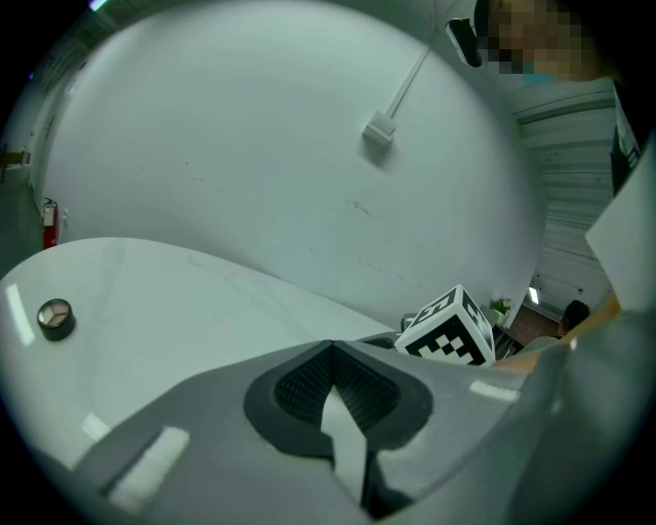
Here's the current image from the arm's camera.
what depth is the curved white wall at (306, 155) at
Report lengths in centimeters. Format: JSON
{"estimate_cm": 38.6}
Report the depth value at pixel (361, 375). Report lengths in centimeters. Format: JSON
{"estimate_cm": 7.4}
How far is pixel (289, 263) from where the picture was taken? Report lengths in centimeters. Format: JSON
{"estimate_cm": 45.3}
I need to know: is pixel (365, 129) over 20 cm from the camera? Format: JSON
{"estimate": true}
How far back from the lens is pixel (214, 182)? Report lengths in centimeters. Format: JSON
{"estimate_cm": 36.0}
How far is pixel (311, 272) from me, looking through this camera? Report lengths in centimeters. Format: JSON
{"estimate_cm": 47.1}
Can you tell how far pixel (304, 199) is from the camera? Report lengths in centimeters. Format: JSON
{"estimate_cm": 41.8}
